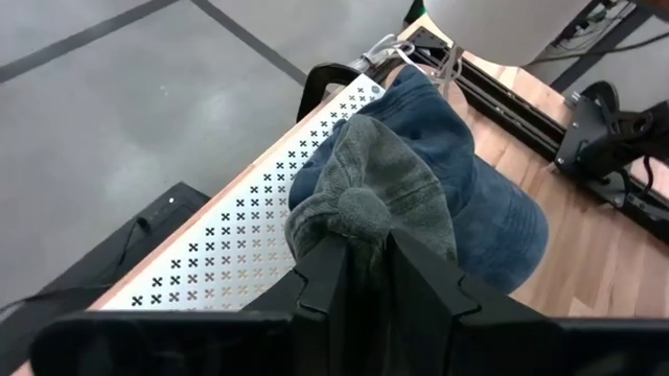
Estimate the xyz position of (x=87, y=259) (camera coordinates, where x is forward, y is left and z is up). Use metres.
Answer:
(0.653, 0.487, -0.133)

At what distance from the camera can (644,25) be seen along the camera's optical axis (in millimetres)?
1197

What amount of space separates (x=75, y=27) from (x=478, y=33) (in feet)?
6.081

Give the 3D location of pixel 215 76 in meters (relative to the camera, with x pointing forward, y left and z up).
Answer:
(1.590, 0.571, 0.541)

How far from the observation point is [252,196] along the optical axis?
26.9 centimetres

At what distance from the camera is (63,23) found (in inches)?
59.43

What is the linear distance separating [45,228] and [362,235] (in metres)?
1.387

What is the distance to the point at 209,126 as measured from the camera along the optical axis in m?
1.444

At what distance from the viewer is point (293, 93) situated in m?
1.665

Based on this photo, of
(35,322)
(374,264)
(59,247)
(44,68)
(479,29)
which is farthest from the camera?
(44,68)

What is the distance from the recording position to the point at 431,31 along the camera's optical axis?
670 mm

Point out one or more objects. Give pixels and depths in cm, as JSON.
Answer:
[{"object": "white perforated shelf", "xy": [261, 240], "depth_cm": 25.6}]

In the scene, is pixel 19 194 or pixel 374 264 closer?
pixel 374 264

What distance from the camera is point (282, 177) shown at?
0.285 meters

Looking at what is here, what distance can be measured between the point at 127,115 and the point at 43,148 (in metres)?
0.303

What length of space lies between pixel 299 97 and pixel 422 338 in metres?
1.677

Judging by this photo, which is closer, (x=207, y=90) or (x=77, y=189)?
(x=77, y=189)

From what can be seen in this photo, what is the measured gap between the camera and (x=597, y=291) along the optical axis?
0.488 metres
